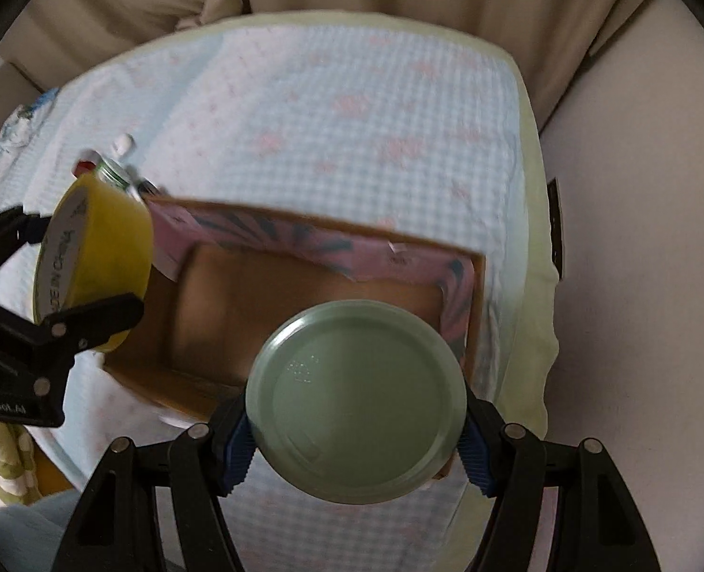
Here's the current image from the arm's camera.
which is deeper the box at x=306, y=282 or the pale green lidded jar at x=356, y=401 the box
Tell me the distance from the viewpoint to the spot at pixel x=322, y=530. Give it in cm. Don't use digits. twenty-three centimetres
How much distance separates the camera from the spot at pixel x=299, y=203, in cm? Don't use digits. thirty-one centimetres
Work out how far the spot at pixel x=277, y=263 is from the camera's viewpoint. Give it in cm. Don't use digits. twenty-nine centimetres
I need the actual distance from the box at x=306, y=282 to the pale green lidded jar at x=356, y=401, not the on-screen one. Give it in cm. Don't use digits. twenty-one centimetres
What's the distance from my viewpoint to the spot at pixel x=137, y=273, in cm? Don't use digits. ten centimetres
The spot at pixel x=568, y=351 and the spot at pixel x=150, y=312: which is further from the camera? the spot at pixel x=568, y=351
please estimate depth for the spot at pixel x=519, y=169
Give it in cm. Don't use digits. thirty-one centimetres
